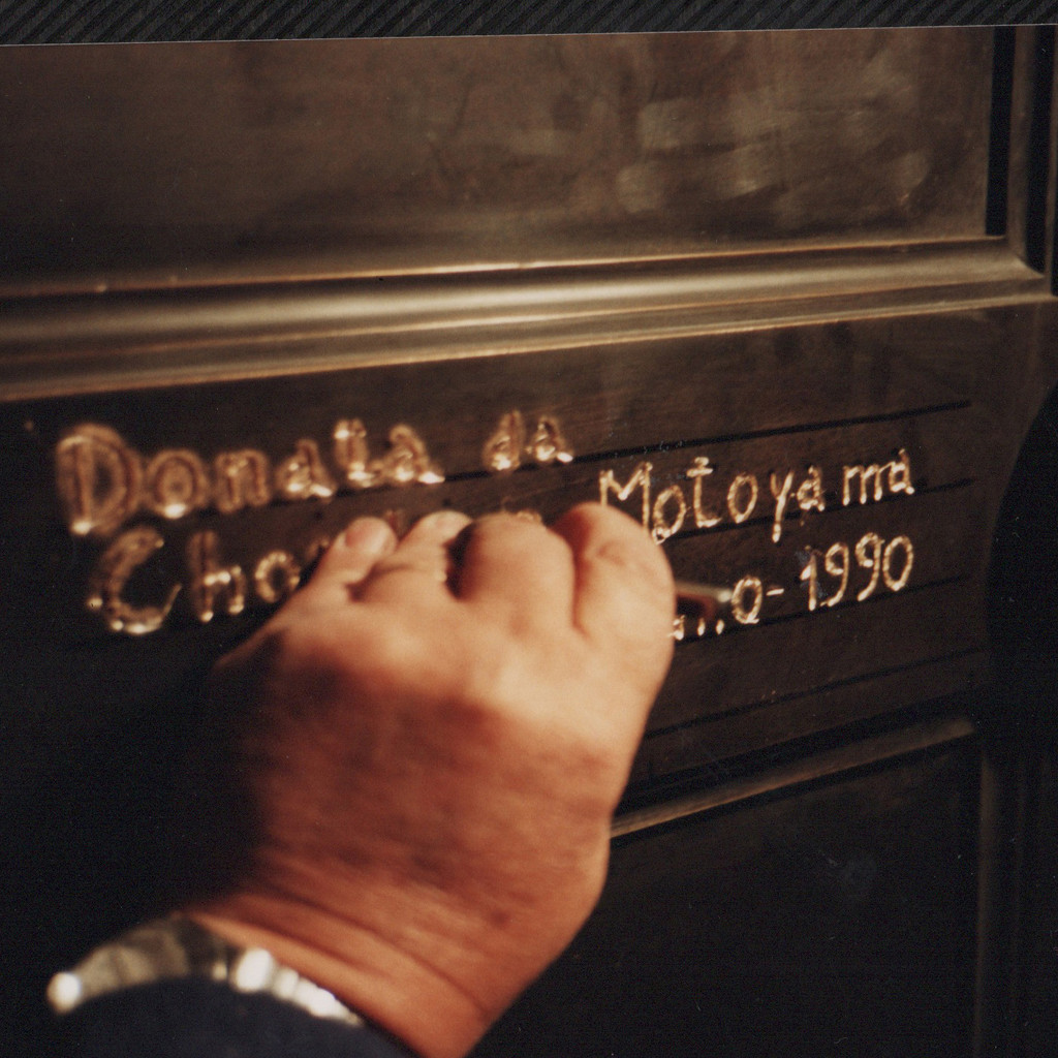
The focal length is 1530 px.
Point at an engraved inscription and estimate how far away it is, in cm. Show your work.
Location: (410, 460)
Edges: (68, 511), (906, 536)
Span in the image = √((906 − 68)² + (536 − 511)²) = 838 px
Physical span ≈ 20.1 cm
Distance = focal length × physical span ÷ span in the image = 1530 × 20.1 ÷ 838 = 36.7 cm
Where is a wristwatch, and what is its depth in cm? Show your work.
Location: (187, 960)
Edges: (56, 974), (359, 1015)
Span in the image = √((359 − 56)² + (1015 − 974)²) = 306 px
Physical span ≈ 6.7 cm
Distance = focal length × physical span ÷ span in the image = 1530 × 6.7 ÷ 306 = 33.5 cm
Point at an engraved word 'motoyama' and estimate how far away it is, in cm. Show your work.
Location: (747, 493)
Edges: (601, 501), (910, 483)
Span in the image = √((910 − 601)² + (501 − 483)²) = 310 px
Physical span ≈ 8.4 cm
Distance = focal length × physical span ÷ span in the image = 1530 × 8.4 ÷ 310 = 41.5 cm
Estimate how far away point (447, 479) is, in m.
0.379
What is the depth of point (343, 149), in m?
0.361
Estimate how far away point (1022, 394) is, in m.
0.456
